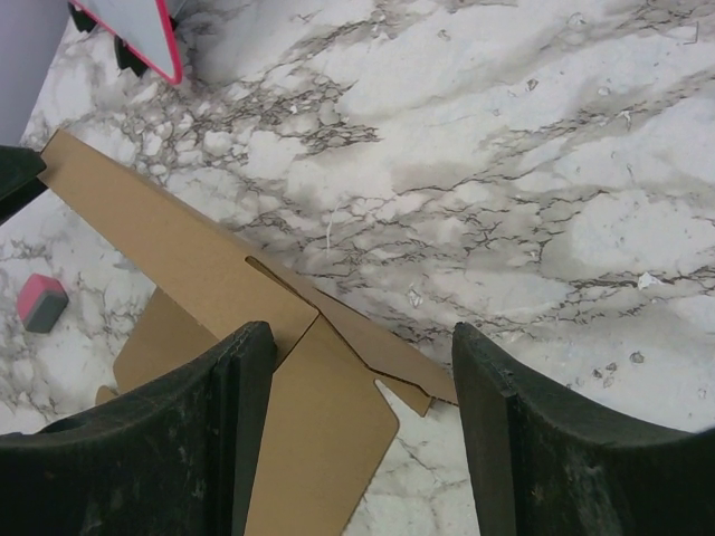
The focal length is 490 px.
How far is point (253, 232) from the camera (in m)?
0.370
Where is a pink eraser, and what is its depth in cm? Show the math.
Location: (41, 300)
Endpoints: (25, 326), (55, 279)
Size in pixels = √((55 − 25)² + (326 − 279)²) = 56 px
Actual size ≈ 5.1 cm
Depth = focal length × actual size / size in pixels = 490 × 5.1 / 56 = 44.6 cm
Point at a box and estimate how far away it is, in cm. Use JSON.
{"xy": [226, 287], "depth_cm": 17.3}
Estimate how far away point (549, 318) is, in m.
0.249
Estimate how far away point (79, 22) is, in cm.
57.2
